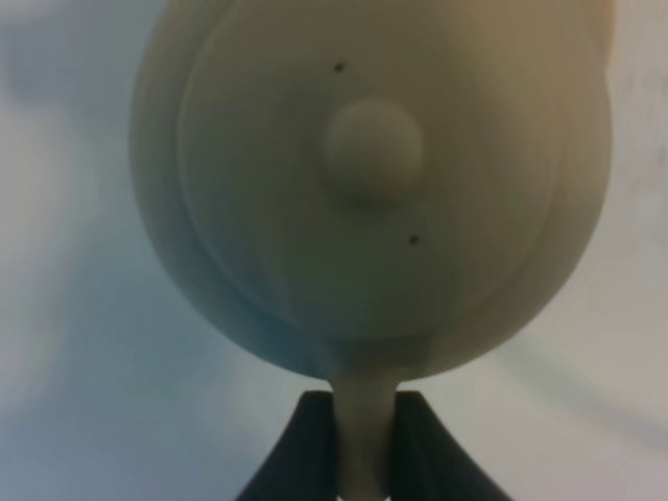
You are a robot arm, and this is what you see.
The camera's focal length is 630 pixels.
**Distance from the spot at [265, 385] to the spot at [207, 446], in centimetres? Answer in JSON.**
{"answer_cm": 3.8}

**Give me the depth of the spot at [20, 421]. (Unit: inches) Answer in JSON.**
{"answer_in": 10.6}

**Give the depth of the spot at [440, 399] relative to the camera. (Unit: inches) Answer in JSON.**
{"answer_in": 10.0}

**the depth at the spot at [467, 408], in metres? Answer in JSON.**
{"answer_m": 0.256}

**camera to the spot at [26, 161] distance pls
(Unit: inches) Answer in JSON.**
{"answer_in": 9.4}

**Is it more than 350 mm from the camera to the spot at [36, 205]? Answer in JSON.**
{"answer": false}

